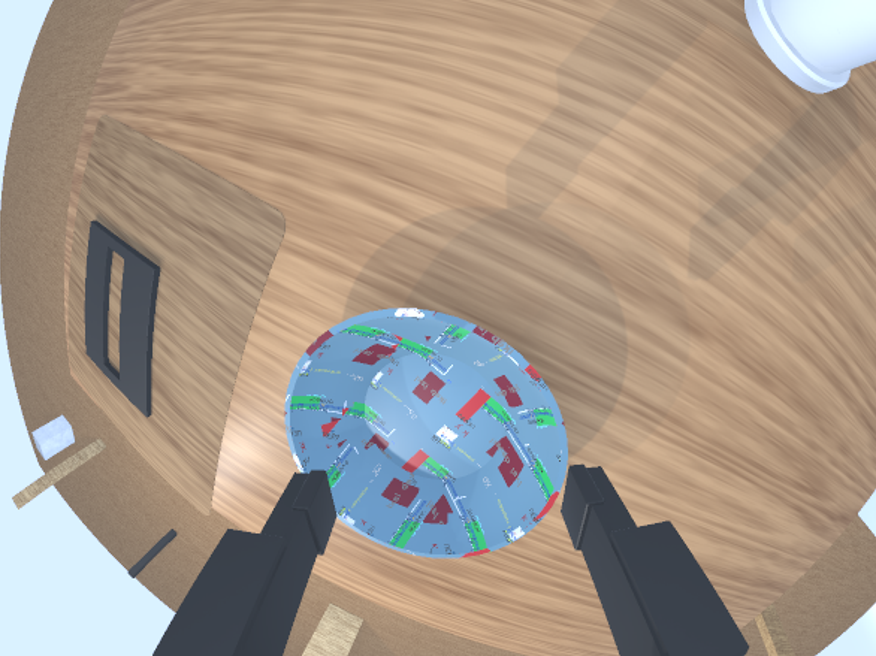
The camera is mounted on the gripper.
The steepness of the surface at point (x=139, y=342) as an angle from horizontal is 2 deg.
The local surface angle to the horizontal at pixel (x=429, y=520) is 53 deg.
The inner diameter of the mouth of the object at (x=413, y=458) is 15.8 cm.
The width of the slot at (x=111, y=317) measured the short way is 4.0 cm.
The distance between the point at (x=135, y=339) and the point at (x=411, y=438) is 29.6 cm.
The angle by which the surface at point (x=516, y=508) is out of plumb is 35 deg.
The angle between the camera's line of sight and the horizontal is 71 deg.
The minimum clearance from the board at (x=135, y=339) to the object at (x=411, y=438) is 19.1 cm.
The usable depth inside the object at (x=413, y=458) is 4.3 cm.
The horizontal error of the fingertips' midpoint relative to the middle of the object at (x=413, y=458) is 3.7 cm.
